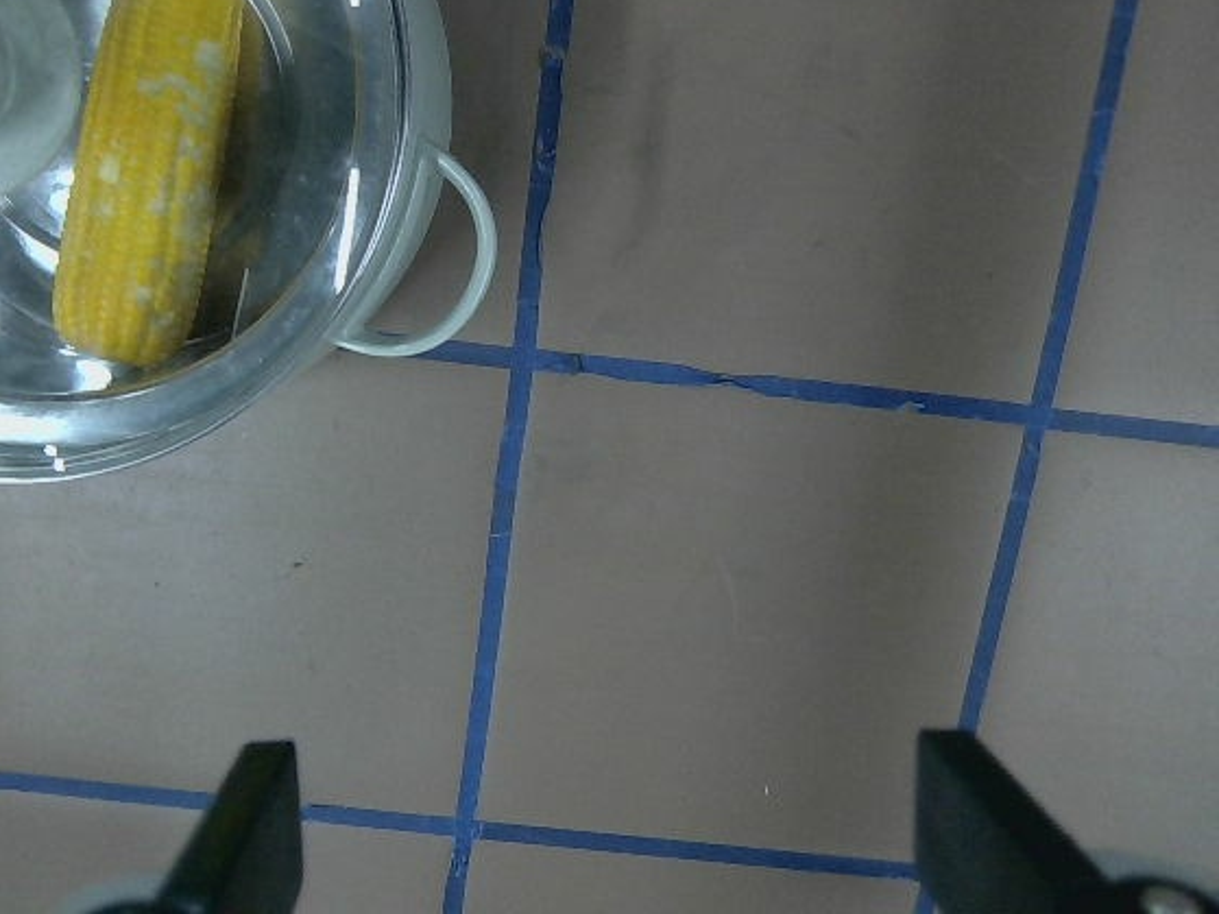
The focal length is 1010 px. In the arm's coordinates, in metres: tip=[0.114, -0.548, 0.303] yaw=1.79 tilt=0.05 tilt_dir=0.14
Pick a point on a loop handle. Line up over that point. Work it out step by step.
Loop handle: pixel (445, 269)
Going straight down, the gripper lands at: (557, 425)
Error right in the picture ≈ -0.049 m
Error up in the picture ≈ 0.071 m
Picture right, in the arm's axes = (cos(yaw), sin(yaw)) = (cos(1.79), sin(1.79)) = (-0.217, 0.976)
Picture up, in the arm's axes = (-sin(yaw), cos(yaw)) = (-0.976, -0.217)
Move = error right × picture right + error up × picture up = -0.049 × (-0.217, 0.976) + 0.071 × (-0.976, -0.217) = (-0.059, -0.063) m
Goal = tip + move = (0.114, -0.548) + (-0.059, -0.063) = (0.055, -0.611) m
Distance to move = √((-0.059)² + (-0.063)²) = 0.086 m
Lined up before the move (within 0.02 m)? 0.086 ≥ 0.02, so no
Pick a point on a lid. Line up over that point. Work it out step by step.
Lid: pixel (315, 127)
Going straight down, the gripper lands at: (557, 425)
Error right in the picture ≈ -0.093 m
Error up in the picture ≈ 0.127 m
Picture right, in the arm's axes = (cos(yaw), sin(yaw)) = (cos(1.79), sin(1.79)) = (-0.217, 0.976)
Picture up, in the arm's axes = (-sin(yaw), cos(yaw)) = (-0.976, -0.217)
Move = error right × picture right + error up × picture up = -0.093 × (-0.217, 0.976) + 0.127 × (-0.976, -0.217) = (-0.104, -0.118) m
Goal = tip + move = (0.114, -0.548) + (-0.104, -0.118) = (0.010, -0.666) m
Distance to move = √((-0.104)² + (-0.118)²) = 0.157 m
Lined up before the move (within 0.02 m)? 0.157 ≥ 0.02, so no
